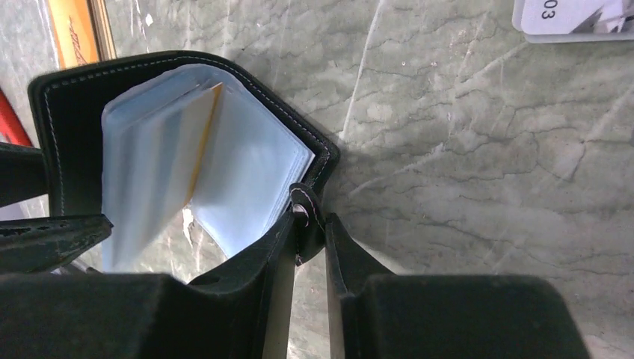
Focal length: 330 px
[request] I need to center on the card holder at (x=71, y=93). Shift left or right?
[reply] left
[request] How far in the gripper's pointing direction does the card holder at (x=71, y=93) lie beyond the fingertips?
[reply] 10 millimetres
